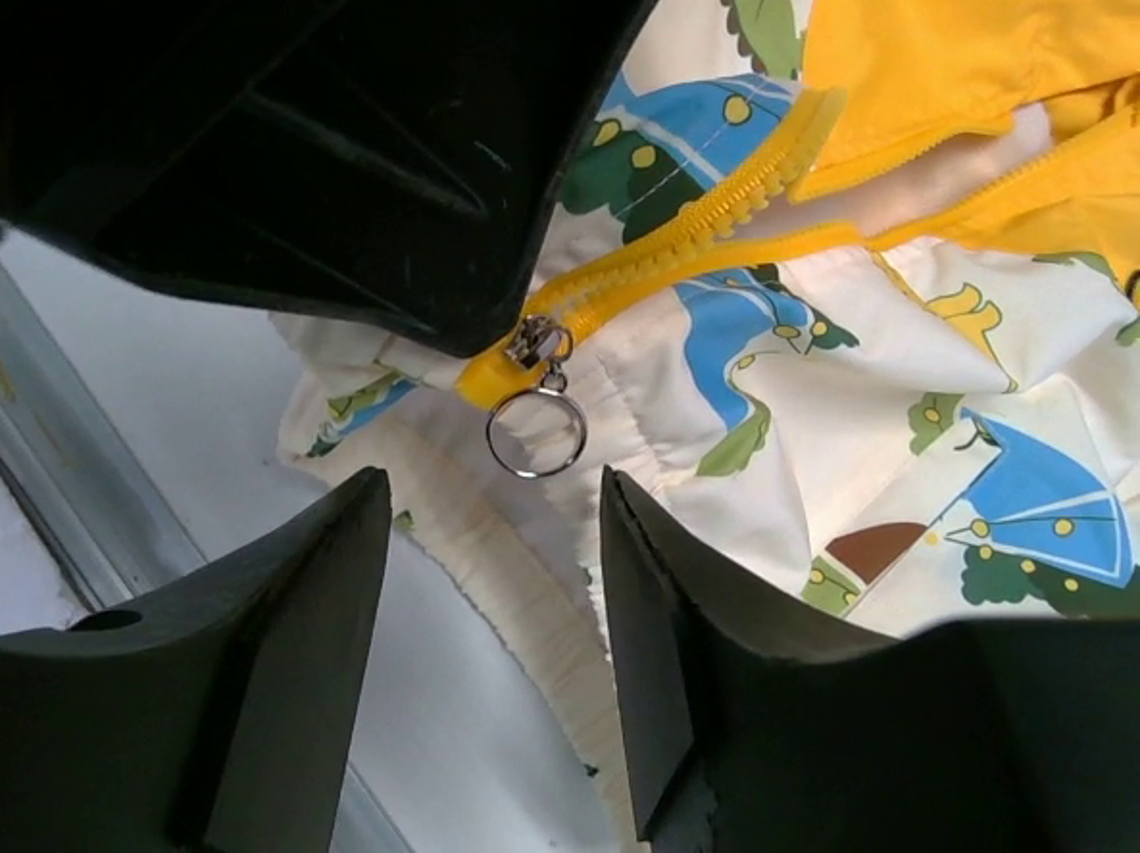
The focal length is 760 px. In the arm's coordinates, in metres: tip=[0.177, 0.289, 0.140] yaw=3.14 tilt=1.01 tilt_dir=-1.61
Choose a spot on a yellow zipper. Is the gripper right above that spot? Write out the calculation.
Yellow zipper: pixel (681, 248)
Going straight down, the gripper lands at: (484, 490)
Gap right in the picture ≈ 0.031 m
Gap up in the picture ≈ 0.039 m
Picture right, in the arm's axes = (cos(yaw), sin(yaw)) = (cos(3.14), sin(3.14)) = (-1.000, 0.002)
Picture up, in the arm's axes = (-sin(yaw), cos(yaw)) = (-0.002, -1.000)
Move = gap right × picture right + gap up × picture up = 0.031 × (-1.000, 0.002) + 0.039 × (-0.002, -1.000) = (-0.031, -0.039) m
New position = tip + move = (0.177, 0.289) + (-0.031, -0.039) = (0.146, 0.250) m
Length of the move = √((-0.031)² + (-0.039)²) = 0.050 m
Lined up (within 0.02 m)? 0.050 ≥ 0.02, so no
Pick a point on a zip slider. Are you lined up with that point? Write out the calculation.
Zip slider: pixel (539, 342)
Going straight down, the gripper lands at: (484, 490)
Gap right in the picture ≈ 0.008 m
Gap up in the picture ≈ 0.026 m
Picture right, in the arm's axes = (cos(yaw), sin(yaw)) = (cos(3.14), sin(3.14)) = (-1.000, 0.002)
Picture up, in the arm's axes = (-sin(yaw), cos(yaw)) = (-0.002, -1.000)
Move = gap right × picture right + gap up × picture up = 0.008 × (-1.000, 0.002) + 0.026 × (-0.002, -1.000) = (-0.008, -0.026) m
New position = tip + move = (0.177, 0.289) + (-0.008, -0.026) = (0.169, 0.263) m
Length of the move = √((-0.008)² + (-0.026)²) = 0.027 m
Lined up (within 0.02 m)? 0.027 ≥ 0.02, so no
